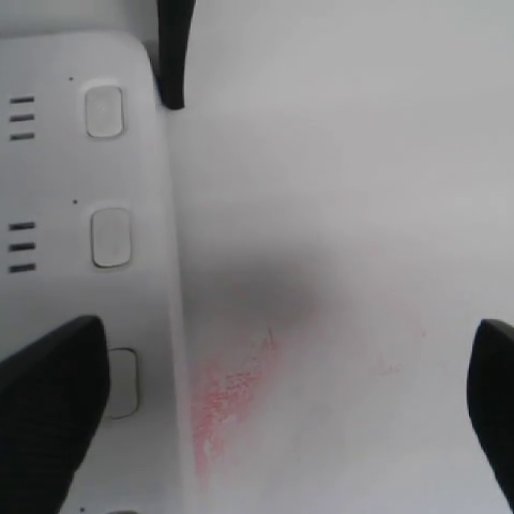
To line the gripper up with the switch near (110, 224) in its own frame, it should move 5 centimetres left and 2 centimetres up.
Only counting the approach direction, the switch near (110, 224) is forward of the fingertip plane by 5 centimetres.
